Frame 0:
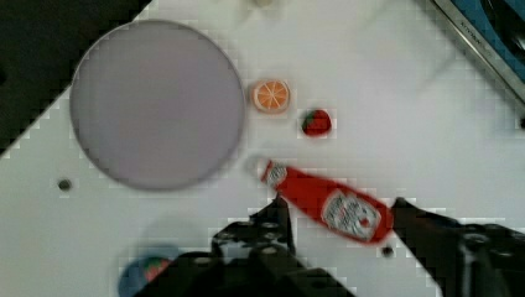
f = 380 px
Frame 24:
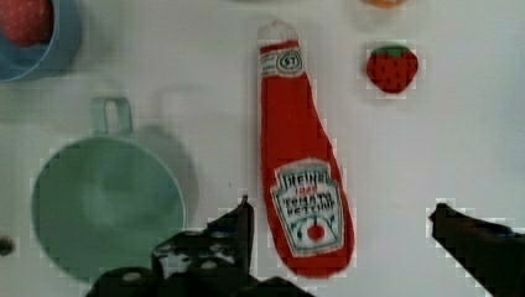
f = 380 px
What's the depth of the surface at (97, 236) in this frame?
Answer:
approx. 14.1 in
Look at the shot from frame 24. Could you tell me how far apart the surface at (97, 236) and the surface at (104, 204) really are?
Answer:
approx. 1.2 in
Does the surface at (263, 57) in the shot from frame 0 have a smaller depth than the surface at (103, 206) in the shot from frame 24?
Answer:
no
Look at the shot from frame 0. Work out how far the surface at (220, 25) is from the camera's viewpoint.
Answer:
approx. 22.8 in
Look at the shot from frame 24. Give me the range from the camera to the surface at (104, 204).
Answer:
approx. 14.5 in
